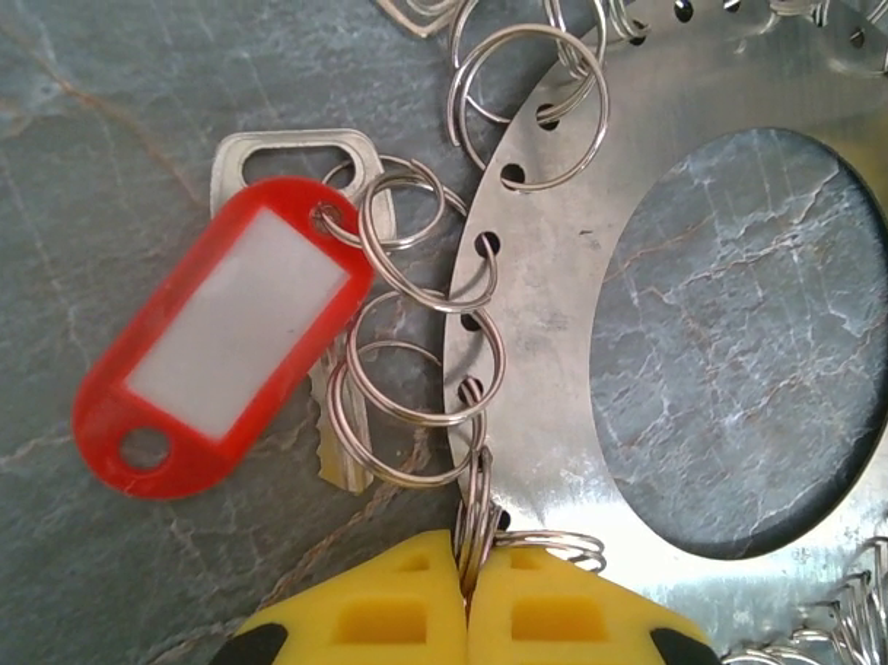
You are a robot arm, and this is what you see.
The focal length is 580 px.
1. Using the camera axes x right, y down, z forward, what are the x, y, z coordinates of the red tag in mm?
(-26, -9, 77)
